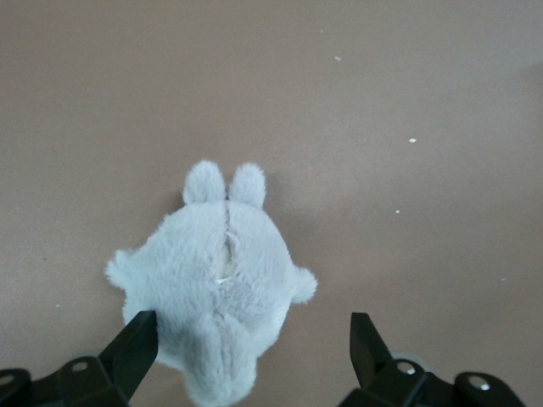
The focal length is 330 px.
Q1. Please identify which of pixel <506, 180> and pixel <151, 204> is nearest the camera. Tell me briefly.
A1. For pixel <506, 180> versus pixel <151, 204>, closer to the camera is pixel <151, 204>.

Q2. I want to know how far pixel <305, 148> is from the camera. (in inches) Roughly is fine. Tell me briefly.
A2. Relative to the camera, pixel <305, 148> sits at a depth of 9 inches.

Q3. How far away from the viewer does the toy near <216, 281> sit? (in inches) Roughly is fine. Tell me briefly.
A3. The estimated depth of the toy near <216, 281> from the camera is 6 inches.

